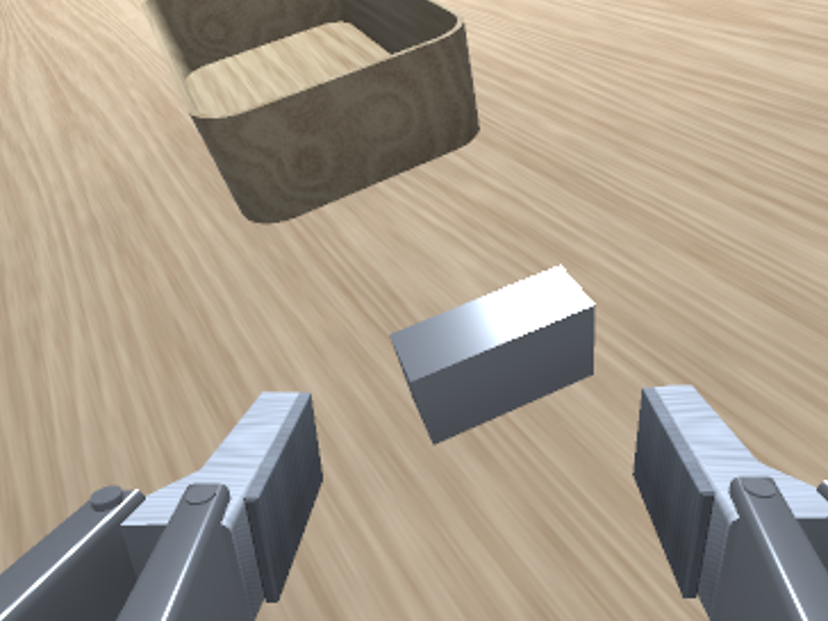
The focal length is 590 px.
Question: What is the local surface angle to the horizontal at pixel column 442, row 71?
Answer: 90°

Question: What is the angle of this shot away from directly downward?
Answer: 47°

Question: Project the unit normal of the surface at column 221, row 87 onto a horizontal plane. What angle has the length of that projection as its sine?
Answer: 0°

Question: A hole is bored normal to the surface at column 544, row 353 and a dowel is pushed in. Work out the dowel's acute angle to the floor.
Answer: 0°

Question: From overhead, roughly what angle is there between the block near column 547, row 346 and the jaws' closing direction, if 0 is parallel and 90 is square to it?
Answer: 22°

